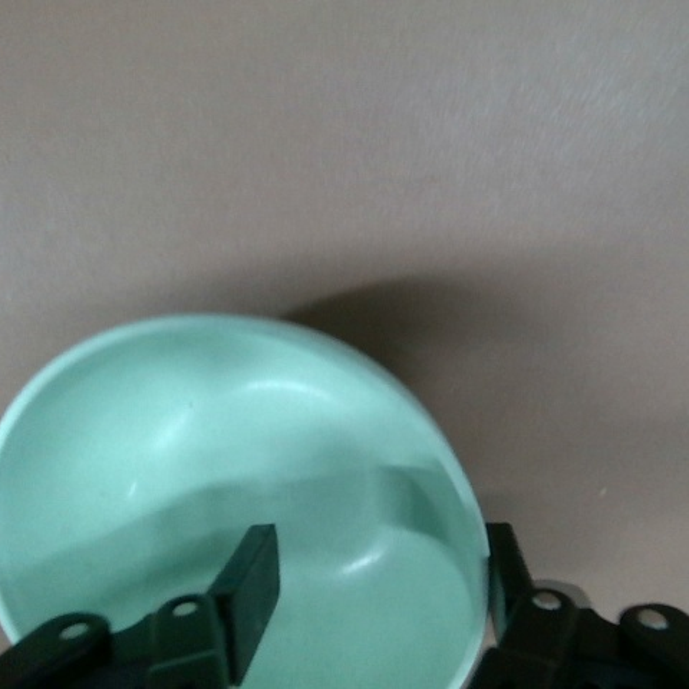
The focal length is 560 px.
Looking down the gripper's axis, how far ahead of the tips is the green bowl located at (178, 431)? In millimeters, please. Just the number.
8
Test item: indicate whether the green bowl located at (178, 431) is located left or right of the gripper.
left
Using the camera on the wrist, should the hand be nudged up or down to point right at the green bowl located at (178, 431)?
up
